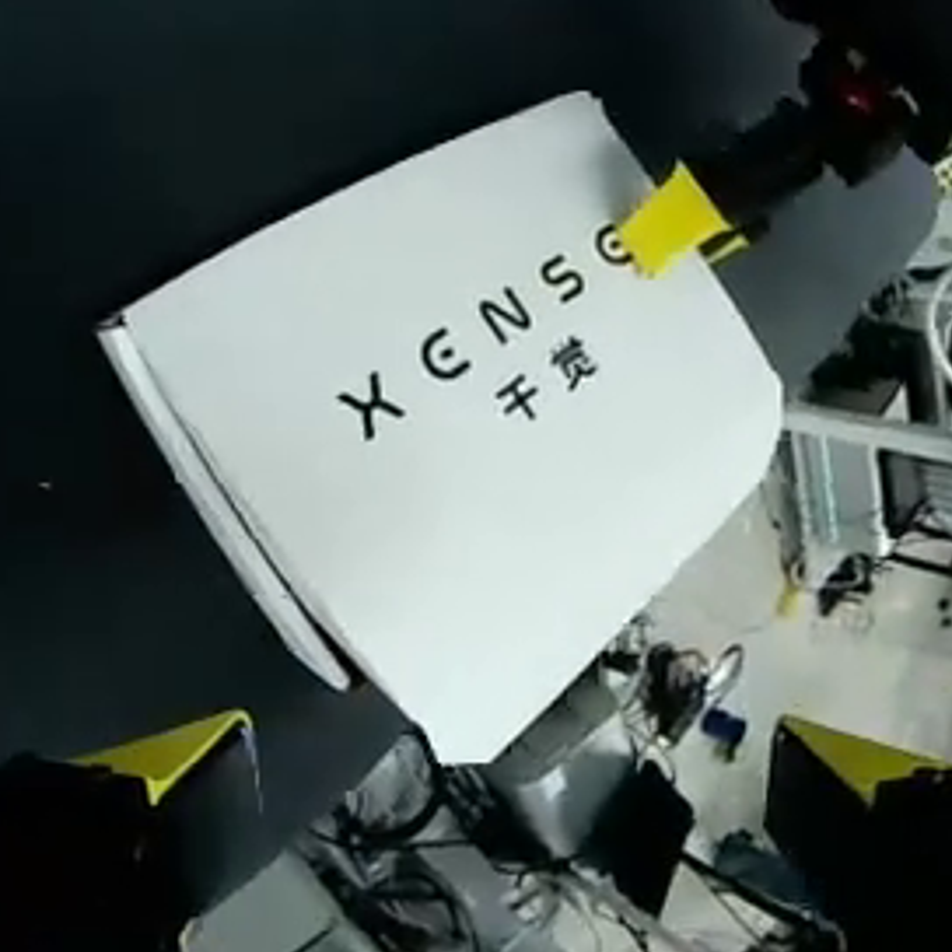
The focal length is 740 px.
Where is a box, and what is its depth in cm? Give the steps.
Position in the image: (481, 393)
Edges: (327, 198), (616, 632)
Apparent span = √((616 − 327)² + (632 − 198)²) = 521 px
Real span ≈ 16.2 cm
Distance = focal length × real span / apparent span = 740 × 16.2 / 521 = 23.0 cm
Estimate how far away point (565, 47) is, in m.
0.297
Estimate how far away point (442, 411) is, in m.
0.210
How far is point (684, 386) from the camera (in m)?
0.252
